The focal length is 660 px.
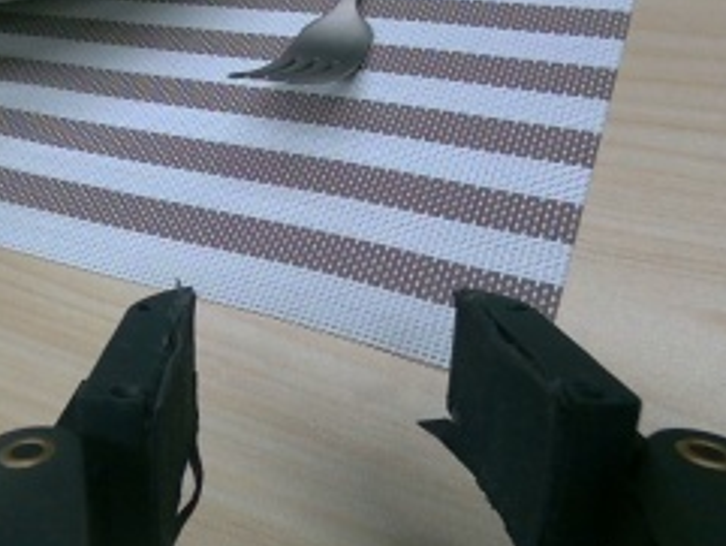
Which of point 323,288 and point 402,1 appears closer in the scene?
point 323,288

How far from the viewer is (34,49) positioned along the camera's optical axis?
21.8cm

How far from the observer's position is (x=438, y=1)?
20.6 cm

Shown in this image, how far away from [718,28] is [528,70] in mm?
49

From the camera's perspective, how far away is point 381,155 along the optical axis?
17.6cm

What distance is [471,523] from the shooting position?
0.13 meters

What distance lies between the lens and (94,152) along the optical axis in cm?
18.8

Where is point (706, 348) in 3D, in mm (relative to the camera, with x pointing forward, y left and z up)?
(141, -68, -15)

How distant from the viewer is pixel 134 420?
0.07 meters

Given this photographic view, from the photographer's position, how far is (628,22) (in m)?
0.19

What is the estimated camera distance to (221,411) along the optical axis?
5.57 inches

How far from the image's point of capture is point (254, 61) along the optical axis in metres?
0.20

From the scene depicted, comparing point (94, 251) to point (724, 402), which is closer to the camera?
point (724, 402)

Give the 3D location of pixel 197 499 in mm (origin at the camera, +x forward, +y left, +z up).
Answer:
(131, 34, -47)

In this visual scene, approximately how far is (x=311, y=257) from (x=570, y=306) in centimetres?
5.9

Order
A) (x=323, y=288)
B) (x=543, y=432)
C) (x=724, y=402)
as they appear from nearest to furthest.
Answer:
(x=543, y=432)
(x=724, y=402)
(x=323, y=288)

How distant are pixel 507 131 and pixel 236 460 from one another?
10.6 cm

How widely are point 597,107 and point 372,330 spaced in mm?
84

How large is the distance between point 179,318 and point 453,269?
0.271ft

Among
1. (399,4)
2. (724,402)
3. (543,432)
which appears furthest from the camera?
(399,4)

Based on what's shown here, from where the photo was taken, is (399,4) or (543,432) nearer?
(543,432)

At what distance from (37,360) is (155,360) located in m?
0.10

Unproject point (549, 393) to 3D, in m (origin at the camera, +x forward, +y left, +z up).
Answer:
(0.075, -0.020, -0.013)
